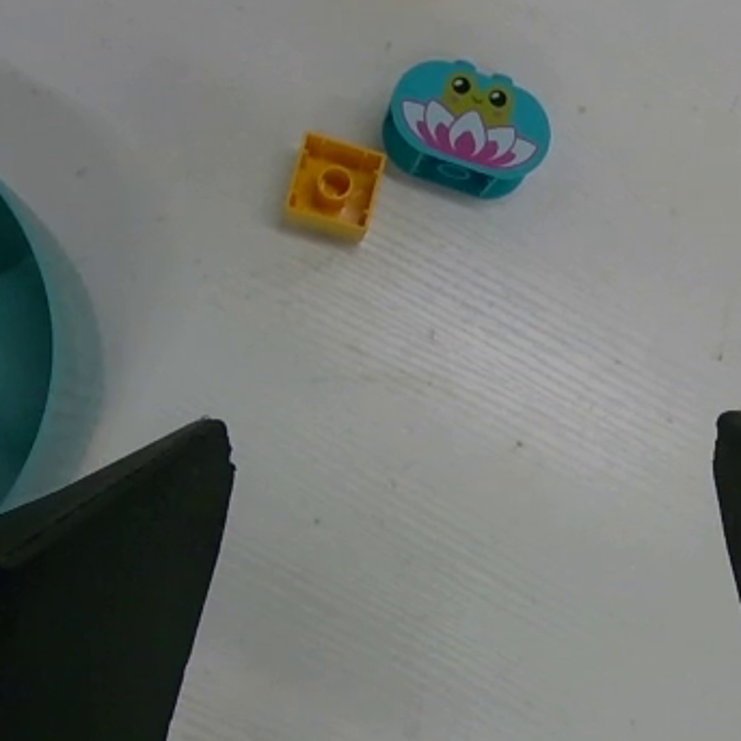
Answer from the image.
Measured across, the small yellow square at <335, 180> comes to 3 cm.
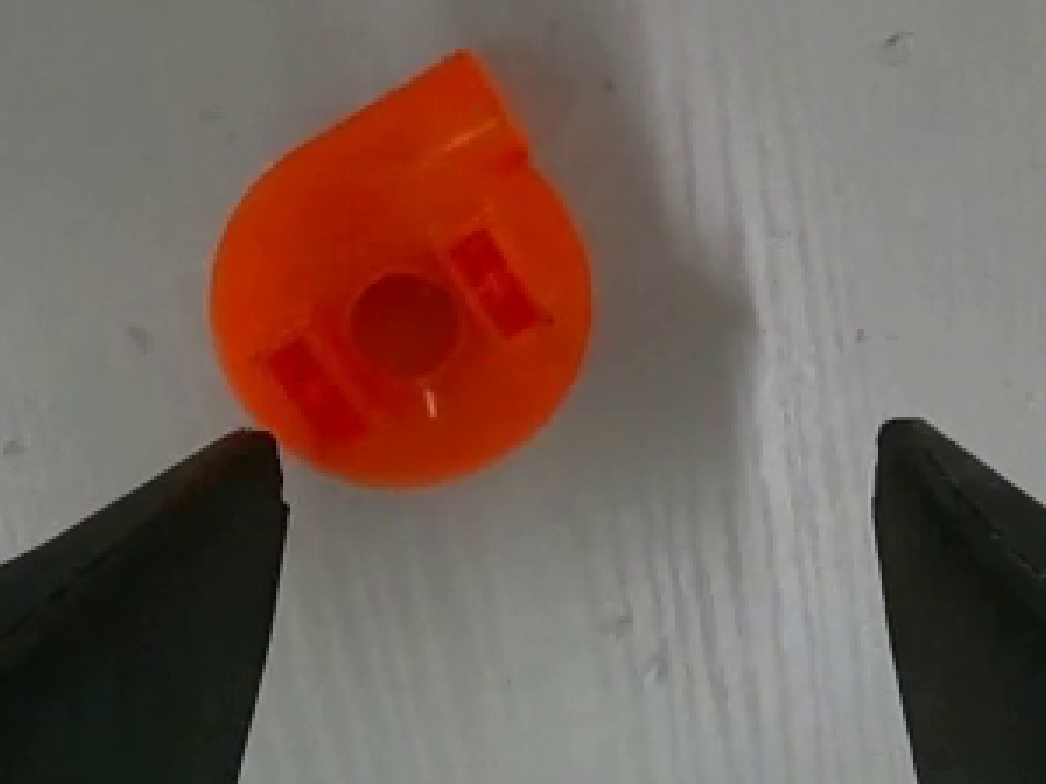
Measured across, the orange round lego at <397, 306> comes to 4 cm.
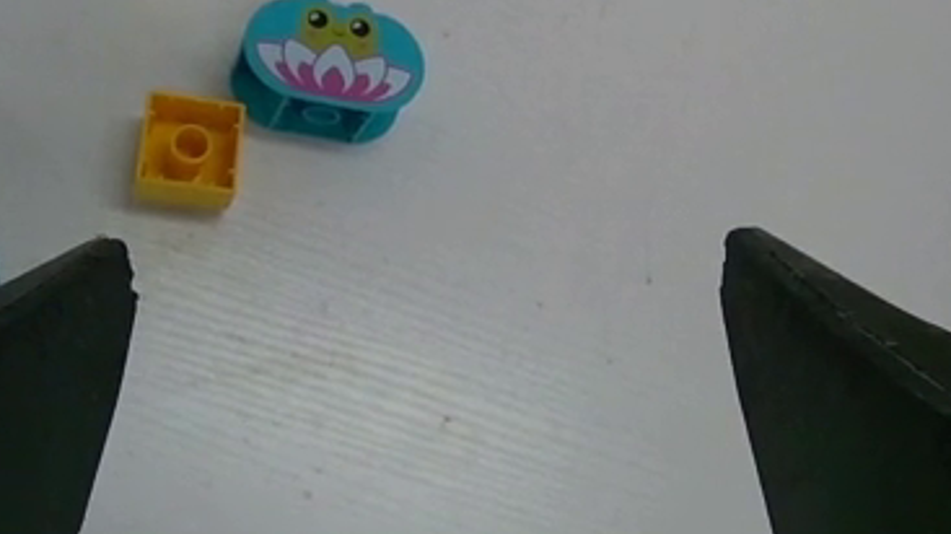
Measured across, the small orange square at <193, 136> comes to 3 cm.
